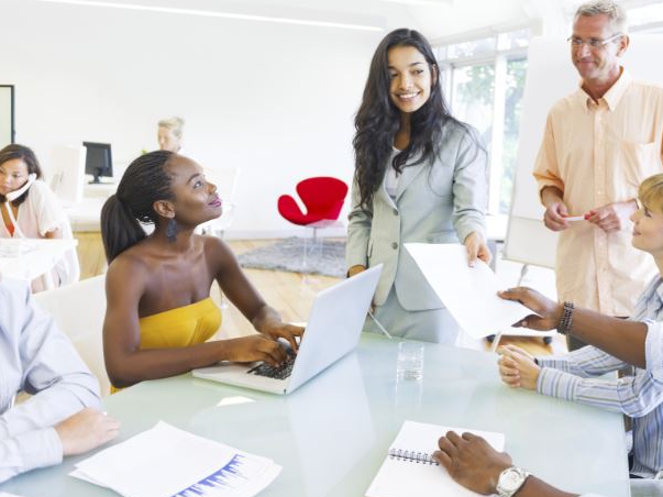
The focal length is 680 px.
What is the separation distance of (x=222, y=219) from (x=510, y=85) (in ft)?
10.9

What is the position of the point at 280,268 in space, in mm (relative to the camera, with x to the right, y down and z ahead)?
(-519, 210, 7031)

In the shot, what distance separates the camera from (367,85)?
2.13 metres

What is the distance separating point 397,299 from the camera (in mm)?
2154

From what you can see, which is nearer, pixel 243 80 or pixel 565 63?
pixel 565 63

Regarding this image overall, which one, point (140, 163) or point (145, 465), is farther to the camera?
point (140, 163)

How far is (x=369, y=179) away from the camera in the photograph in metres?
2.18

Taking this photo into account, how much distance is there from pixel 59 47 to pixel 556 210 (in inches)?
283

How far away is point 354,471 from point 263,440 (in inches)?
8.4

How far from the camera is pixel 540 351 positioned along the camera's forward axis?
4.42m

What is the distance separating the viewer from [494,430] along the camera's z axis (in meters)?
1.40

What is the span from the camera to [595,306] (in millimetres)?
2492

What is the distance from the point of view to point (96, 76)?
8.14 m

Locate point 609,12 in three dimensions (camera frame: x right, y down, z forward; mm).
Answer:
(959, -813, 2310)

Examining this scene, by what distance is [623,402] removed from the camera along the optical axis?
59.4 inches

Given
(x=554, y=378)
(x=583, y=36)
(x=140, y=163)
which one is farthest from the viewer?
(x=583, y=36)

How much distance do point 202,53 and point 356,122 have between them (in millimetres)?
6742

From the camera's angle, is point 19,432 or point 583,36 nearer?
point 19,432

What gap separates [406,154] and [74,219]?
525 centimetres

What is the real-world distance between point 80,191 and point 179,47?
124 inches

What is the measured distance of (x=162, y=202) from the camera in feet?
6.43

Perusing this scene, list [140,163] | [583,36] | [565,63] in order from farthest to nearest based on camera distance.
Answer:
[565,63]
[583,36]
[140,163]

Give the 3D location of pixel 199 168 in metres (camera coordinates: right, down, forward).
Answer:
(-0.40, -0.24, 2.06)
